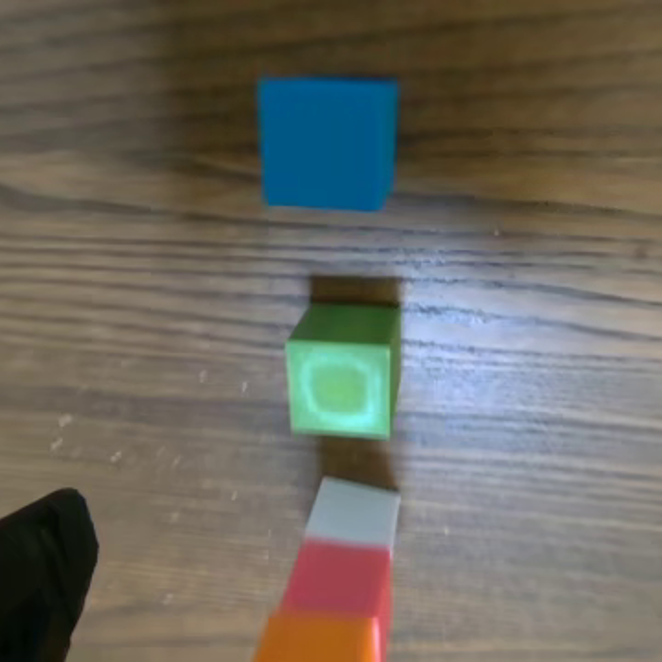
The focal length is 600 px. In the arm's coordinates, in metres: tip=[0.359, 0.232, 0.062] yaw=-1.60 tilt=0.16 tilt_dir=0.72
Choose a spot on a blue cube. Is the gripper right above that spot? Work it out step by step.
Blue cube: at (326, 116)
Where the gripper would land: (419, 345)
Error right in the picture: about -0.021 m
Error up in the picture: about 0.061 m
Picture right, in the arm's axes = (cos(yaw), sin(yaw)) = (cos(-1.60), sin(-1.60)) = (-0.029, -1.000)
Picture up, in the arm's axes = (-sin(yaw), cos(yaw)) = (1.000, -0.029)
Move = error right * picture right + error up * picture up = -0.021 * (-0.029, -1.000) + 0.061 * (1.000, -0.029) = (0.062, 0.019) m
Goal = tip + move = (0.359, 0.232) + (0.062, 0.019) = (0.421, 0.251) m
Distance to move = sqrt(0.062^2 + 0.019^2) = 0.065 m
Lined up (within 0.02 m)? 0.065 >= 0.02, so no
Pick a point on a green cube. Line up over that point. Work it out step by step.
Green cube: at (346, 337)
Where the gripper would land: (419, 345)
Error right in the picture: about -0.017 m
Error up in the picture: about 0.009 m
Picture right, in the arm's axes = (cos(yaw), sin(yaw)) = (cos(-1.60), sin(-1.60)) = (-0.029, -1.000)
Picture up, in the arm's axes = (-sin(yaw), cos(yaw)) = (1.000, -0.029)
Move = error right * picture right + error up * picture up = -0.017 * (-0.029, -1.000) + 0.009 * (1.000, -0.029) = (0.009, 0.017) m
Goal = tip + move = (0.359, 0.232) + (0.009, 0.017) = (0.368, 0.249) m
Distance to move = sqrt(0.009^2 + 0.017^2) = 0.019 m
Lined up before the move (within 0.02 m)? 0.019 < 0.02, so yes
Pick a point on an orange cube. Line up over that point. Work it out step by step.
Orange cube: at (302, 627)
Where the gripper would land: (419, 345)
Error right in the picture: about -0.022 m
Error up in the picture: about -0.053 m
Picture right, in the arm's axes = (cos(yaw), sin(yaw)) = (cos(-1.60), sin(-1.60)) = (-0.029, -1.000)
Picture up, in the arm's axes = (-sin(yaw), cos(yaw)) = (1.000, -0.029)
Move = error right * picture right + error up * picture up = -0.022 * (-0.029, -1.000) + (-0.053) * (1.000, -0.029) = (-0.052, 0.024) m
Goal = tip + move = (0.359, 0.232) + (-0.052, 0.024) = (0.307, 0.256) m
Distance to move = sqrt((-0.052)^2 + 0.024^2) = 0.057 m
Lined up before the move (within 0.02 m)? 0.057 >= 0.02, so no
